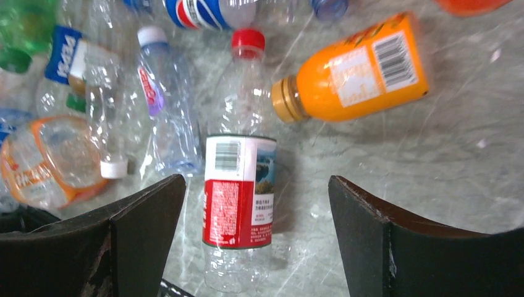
<question>What's the actual width across the small orange bottle seen at (363, 77), in millimetres? No need to be exact. Number only.</question>
<answer>57</answer>
<question>How far back from the lens is the small orange bottle seen at (363, 77), in millimetres? No need to be exact. Number only.</question>
<answer>182</answer>
<question>The small orange bottle seen at (363, 77), length end to end, in millimetres? No need to be exact. Number only.</question>
<answer>114</answer>
